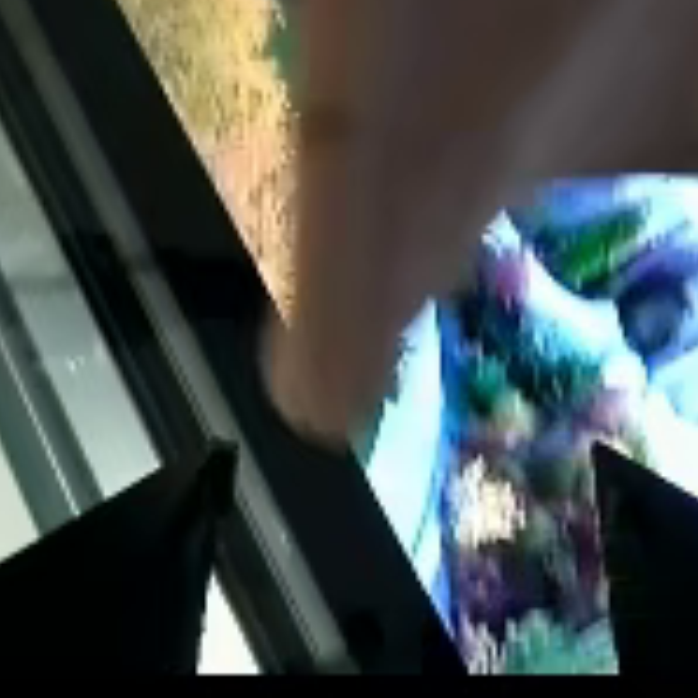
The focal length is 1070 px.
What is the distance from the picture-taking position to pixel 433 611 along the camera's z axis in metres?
0.348

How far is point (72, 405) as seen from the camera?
0.374 m

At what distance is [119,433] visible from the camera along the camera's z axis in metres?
0.371

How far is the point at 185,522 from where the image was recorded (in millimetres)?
141

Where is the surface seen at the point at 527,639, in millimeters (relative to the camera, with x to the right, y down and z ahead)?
(56, 92, 343)

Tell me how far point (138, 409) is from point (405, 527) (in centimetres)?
10.1

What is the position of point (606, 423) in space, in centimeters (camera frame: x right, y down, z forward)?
(8.3, 2.4, 35.5)

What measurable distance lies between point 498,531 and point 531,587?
0.020m

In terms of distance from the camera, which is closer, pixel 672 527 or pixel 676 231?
pixel 672 527

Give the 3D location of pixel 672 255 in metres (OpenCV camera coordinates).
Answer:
(0.106, -0.031, 0.362)

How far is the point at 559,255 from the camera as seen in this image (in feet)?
1.196

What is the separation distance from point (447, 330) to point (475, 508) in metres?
0.060

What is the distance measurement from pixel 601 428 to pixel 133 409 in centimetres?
15.8

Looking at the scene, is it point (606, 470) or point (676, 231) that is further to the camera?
point (676, 231)

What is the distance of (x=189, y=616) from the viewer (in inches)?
5.84

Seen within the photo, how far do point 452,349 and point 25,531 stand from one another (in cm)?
16.0

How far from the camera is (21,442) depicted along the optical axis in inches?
14.71

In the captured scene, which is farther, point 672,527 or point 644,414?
point 644,414

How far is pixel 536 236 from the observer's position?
0.366 m

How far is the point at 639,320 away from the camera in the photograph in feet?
1.181
